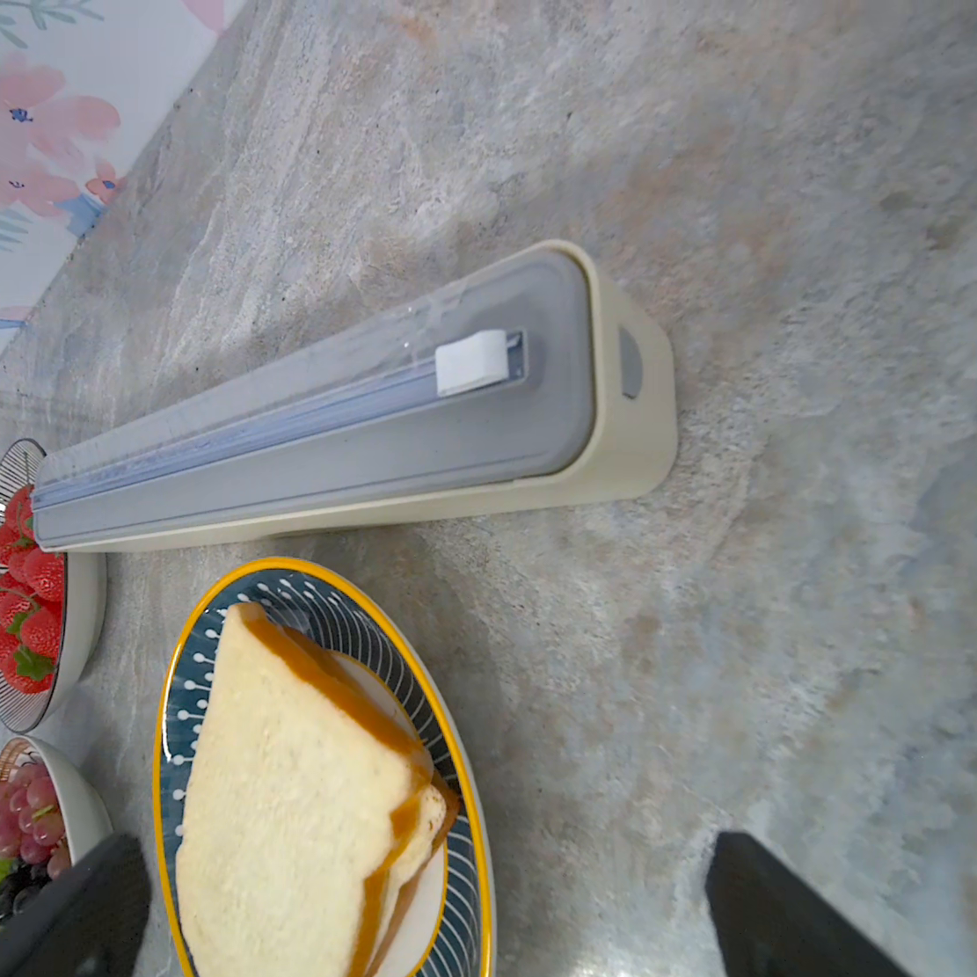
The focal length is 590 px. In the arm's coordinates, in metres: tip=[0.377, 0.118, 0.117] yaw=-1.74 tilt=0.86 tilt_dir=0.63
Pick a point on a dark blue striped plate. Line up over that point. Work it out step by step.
Dark blue striped plate: pixel (460, 951)
Spot straight below the gripper: (671, 737)
Gap right in the picture: about -0.061 m
Gap up in the picture: about -0.068 m
Picture right, in the arm's axes = (cos(yaw), sin(yaw)) = (cos(-1.74), sin(-1.74)) = (-0.168, -0.986)
Picture up, in the arm's axes = (-sin(yaw), cos(yaw)) = (0.986, -0.168)
Move = gap right * picture right + gap up * picture up = -0.061 * (-0.168, -0.986) + (-0.068) * (0.986, -0.168) = (-0.057, 0.072) m
Target = tip + move = (0.377, 0.118) + (-0.057, 0.072) = (0.320, 0.190) m
Length of the move = sqrt((-0.057)^2 + 0.072^2) = 0.092 m
Lined up to begin with (within 0.02 m)? 0.092 >= 0.02, so no
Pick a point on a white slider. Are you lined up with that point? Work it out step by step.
White slider: pixel (474, 363)
Spot straight below the gripper: (671, 737)
Gap right in the picture: about -0.021 m
Gap up in the picture: about 0.092 m
Picture right, in the arm's axes = (cos(yaw), sin(yaw)) = (cos(-1.74), sin(-1.74)) = (-0.168, -0.986)
Picture up, in the arm's axes = (-sin(yaw), cos(yaw)) = (0.986, -0.168)
Move = gap right * picture right + gap up * picture up = -0.021 * (-0.168, -0.986) + 0.092 * (0.986, -0.168) = (0.094, 0.005) m
Target = tip + move = (0.377, 0.118) + (0.094, 0.005) = (0.471, 0.123) m
Length of the move = sqrt(0.094^2 + 0.005^2) = 0.094 m
Lined up (within 0.02 m)? 0.094 >= 0.02, so no
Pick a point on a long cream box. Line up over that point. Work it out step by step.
Long cream box: pixel (326, 439)
Spot straight below the gripper: (671, 737)
Gap right in the picture: about -0.086 m
Gap up in the picture: about 0.086 m
Picture right, in the arm's axes = (cos(yaw), sin(yaw)) = (cos(-1.74), sin(-1.74)) = (-0.168, -0.986)
Picture up, in the arm's axes = (-sin(yaw), cos(yaw)) = (0.986, -0.168)
Move = gap right * picture right + gap up * picture up = -0.086 * (-0.168, -0.986) + 0.086 * (0.986, -0.168) = (0.099, 0.070) m
Target = tip + move = (0.377, 0.118) + (0.099, 0.070) = (0.476, 0.188) m
Length of the move = sqrt(0.099^2 + 0.070^2) = 0.121 m
Lined up to begin with (within 0.02 m)? 0.121 >= 0.02, so no
